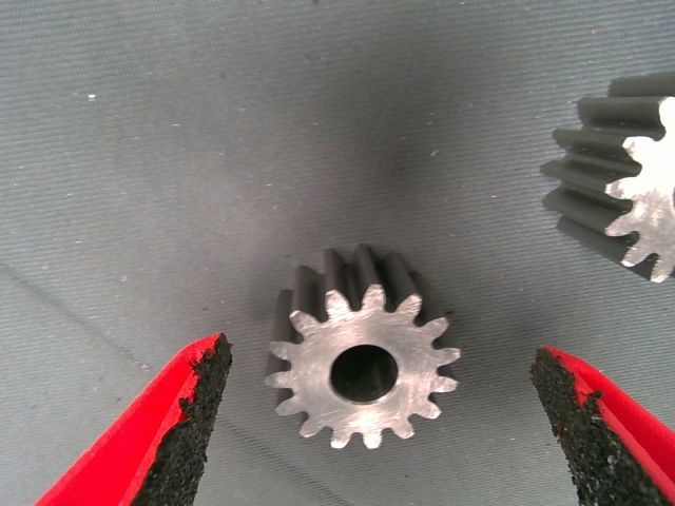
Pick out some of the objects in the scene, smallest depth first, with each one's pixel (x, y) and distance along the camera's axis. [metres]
metal gear: [615, 196], 0.078 m
metal gear: [354, 347], 0.106 m

